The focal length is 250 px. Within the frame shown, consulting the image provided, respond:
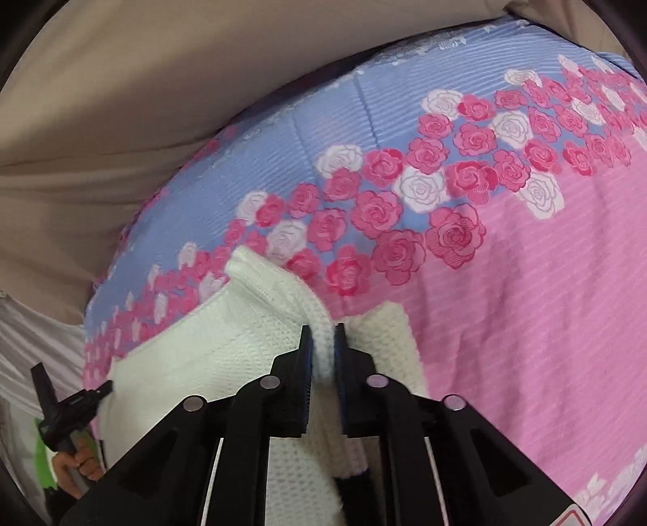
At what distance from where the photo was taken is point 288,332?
0.469ft

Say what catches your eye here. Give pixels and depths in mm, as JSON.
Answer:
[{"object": "bedspread", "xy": [525, 304], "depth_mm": 93}, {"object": "sweater", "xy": [227, 356], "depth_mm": 164}]

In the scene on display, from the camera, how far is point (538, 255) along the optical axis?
3.74 inches

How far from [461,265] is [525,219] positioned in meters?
0.049

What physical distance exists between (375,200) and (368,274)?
0.049 m

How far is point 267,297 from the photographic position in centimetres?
14.7

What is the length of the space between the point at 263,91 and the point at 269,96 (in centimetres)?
2.9

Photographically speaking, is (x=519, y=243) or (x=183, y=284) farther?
(x=183, y=284)

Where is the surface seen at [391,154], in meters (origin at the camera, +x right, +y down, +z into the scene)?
(0.047, -0.082, 0.157)

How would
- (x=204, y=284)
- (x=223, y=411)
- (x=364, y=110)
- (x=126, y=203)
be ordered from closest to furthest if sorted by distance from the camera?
(x=223, y=411) → (x=364, y=110) → (x=204, y=284) → (x=126, y=203)

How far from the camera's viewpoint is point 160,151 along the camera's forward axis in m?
0.333

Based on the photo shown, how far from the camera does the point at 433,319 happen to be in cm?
11.5

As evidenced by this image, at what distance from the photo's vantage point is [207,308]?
190 millimetres

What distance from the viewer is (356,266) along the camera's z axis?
0.146m

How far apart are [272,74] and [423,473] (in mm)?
357

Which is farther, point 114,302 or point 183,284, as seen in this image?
point 114,302

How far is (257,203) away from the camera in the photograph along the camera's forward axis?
8.21 inches

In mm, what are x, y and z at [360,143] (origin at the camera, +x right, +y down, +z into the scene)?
(28, -98, 172)
